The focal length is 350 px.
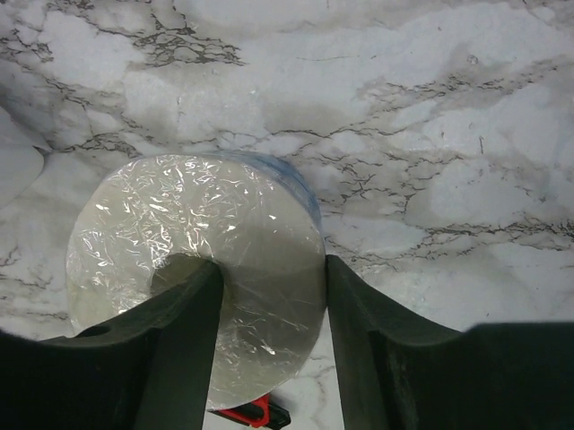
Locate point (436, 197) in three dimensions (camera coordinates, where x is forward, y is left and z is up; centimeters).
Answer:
(23.3, -9.7, 1.3)

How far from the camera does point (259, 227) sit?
0.132m

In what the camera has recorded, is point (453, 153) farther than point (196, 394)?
Yes

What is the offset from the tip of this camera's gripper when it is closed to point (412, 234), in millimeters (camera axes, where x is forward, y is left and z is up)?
(89, -89, 8)

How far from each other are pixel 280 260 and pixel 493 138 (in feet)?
0.573

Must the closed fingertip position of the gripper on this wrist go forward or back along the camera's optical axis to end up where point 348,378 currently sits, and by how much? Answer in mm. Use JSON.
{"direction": "back", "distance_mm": 57}

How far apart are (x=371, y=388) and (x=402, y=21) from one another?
21.6 cm

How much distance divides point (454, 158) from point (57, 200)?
27.0 centimetres

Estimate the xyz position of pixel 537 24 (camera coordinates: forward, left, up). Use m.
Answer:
(0.209, -0.149, 0.115)

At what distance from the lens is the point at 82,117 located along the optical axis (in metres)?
0.230

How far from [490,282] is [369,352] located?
21.9 cm

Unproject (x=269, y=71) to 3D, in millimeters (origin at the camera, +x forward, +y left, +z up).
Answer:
(220, 12, 91)

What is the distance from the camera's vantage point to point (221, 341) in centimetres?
14.1

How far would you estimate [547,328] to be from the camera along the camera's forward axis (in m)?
0.033

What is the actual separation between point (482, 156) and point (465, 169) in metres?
0.014

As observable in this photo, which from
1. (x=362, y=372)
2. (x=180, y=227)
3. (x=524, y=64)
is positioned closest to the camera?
(x=362, y=372)

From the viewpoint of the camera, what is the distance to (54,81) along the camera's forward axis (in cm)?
22.6

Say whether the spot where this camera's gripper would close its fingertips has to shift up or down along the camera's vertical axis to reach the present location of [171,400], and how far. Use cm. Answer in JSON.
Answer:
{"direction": "down", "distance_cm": 2.2}

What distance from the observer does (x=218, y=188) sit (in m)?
0.131

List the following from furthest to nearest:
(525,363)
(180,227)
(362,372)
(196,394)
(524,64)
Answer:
(524,64) > (180,227) > (196,394) > (362,372) > (525,363)

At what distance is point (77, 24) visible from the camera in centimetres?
21.8

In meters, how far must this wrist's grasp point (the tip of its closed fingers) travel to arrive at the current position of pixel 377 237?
0.112

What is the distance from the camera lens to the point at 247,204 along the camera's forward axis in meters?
0.131

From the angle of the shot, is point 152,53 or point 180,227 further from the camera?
point 152,53

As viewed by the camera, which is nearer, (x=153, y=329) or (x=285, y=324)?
(x=153, y=329)

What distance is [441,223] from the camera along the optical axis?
236 millimetres
